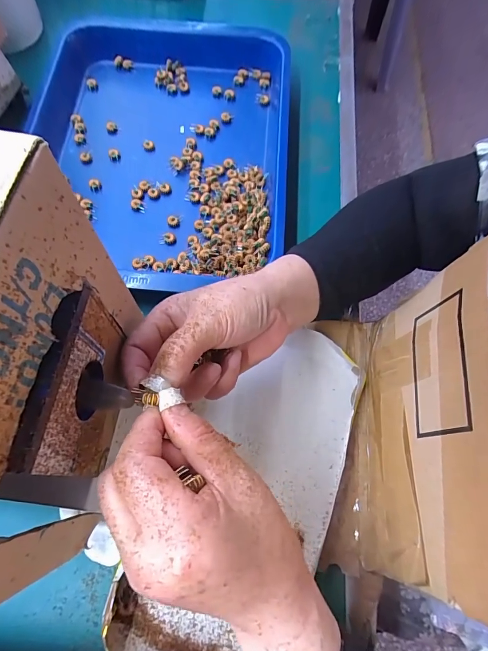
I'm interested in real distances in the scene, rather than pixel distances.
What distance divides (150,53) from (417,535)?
0.624 metres

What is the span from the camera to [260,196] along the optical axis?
1.338ft

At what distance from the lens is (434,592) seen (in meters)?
0.191

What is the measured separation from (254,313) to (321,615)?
0.566ft

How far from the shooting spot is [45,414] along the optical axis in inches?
5.51

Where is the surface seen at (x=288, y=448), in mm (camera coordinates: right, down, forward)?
(39, 111, 297)

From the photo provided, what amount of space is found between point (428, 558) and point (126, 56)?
0.642m

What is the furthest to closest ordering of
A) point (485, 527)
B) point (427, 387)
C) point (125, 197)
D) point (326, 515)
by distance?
point (125, 197)
point (326, 515)
point (427, 387)
point (485, 527)

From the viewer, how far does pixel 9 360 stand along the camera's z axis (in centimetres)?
12.8

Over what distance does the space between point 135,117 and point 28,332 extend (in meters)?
0.424

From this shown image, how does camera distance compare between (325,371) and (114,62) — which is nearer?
(325,371)

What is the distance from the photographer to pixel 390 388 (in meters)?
0.283

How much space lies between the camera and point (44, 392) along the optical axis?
0.142m

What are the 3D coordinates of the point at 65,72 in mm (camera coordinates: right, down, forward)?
(-222, -310, 457)

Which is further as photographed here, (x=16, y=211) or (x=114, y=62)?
(x=114, y=62)

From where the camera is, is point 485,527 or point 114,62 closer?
point 485,527

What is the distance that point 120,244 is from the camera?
394mm

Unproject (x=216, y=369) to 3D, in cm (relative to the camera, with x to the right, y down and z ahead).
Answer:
(-1.9, 3.1, 22.7)

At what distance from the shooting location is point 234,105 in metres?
0.480

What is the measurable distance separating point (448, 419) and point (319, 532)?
144 mm

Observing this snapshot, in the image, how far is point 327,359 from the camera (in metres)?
0.329

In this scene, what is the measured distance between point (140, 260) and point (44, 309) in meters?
0.239

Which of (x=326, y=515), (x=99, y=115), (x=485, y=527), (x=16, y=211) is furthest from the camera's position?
(x=99, y=115)
